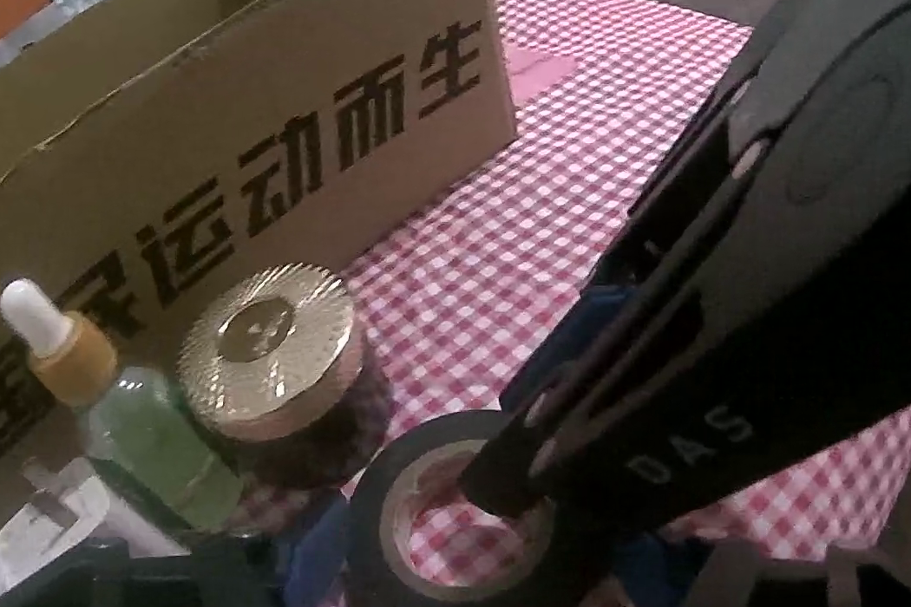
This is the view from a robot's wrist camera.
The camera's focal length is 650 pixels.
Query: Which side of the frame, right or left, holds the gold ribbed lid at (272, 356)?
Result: Left
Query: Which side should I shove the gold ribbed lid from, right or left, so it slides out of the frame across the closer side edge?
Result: Right
